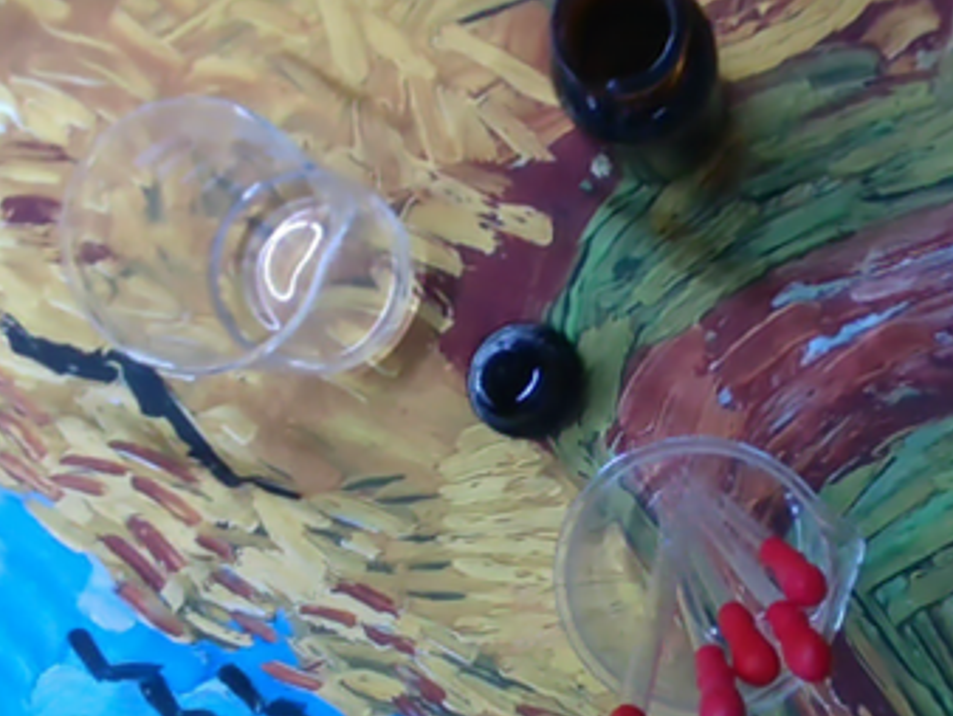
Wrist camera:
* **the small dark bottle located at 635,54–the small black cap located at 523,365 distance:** 5 inches
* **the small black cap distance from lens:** 19 inches
